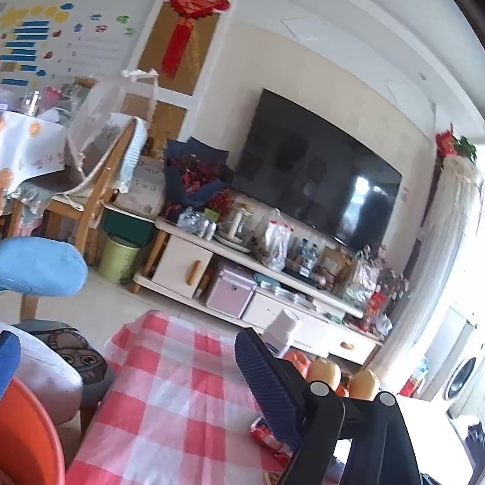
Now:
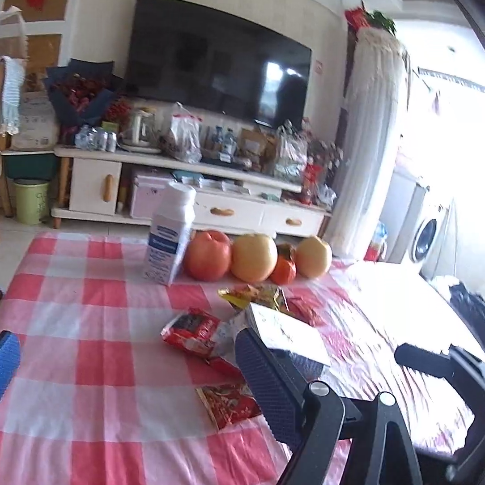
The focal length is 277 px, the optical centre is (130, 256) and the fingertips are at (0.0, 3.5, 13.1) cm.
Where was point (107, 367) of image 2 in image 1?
[207, 443]
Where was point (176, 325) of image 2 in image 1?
[259, 423]
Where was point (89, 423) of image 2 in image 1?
[190, 483]
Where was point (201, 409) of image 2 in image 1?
out of view
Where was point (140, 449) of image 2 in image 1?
out of view
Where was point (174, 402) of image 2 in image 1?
[248, 479]
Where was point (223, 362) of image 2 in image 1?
[286, 457]
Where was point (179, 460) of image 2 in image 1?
out of view
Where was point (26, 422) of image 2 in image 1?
[142, 473]
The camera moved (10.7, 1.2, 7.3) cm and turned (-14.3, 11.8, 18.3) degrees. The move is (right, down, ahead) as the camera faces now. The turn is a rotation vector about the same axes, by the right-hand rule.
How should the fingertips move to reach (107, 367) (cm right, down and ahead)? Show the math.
Same point in image 1: (207, 443)
Lens distortion: too large to triangulate
Depth ≈ 25.0 cm
Right of the camera ≈ -2.2 cm
Down from the camera ≈ 10.6 cm
From the fingertips = (right, down, depth) − fingertips = (-2.2, 10.6, 25.0) − (0.0, 3.5, 13.1) = (-2.2, 7.1, 11.9) cm
Between the fingers? no
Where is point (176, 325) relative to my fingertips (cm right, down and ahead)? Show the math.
Same point in image 1: (259, 423)
Lens distortion: too large to triangulate
Depth ≈ 29.1 cm
Right of the camera ≈ 5.0 cm
Down from the camera ≈ 7.5 cm
From the fingertips = (right, down, depth) − fingertips = (5.0, 7.5, 29.1) − (0.0, 3.5, 13.1) = (5.0, 4.0, 16.0) cm
Between the fingers? no
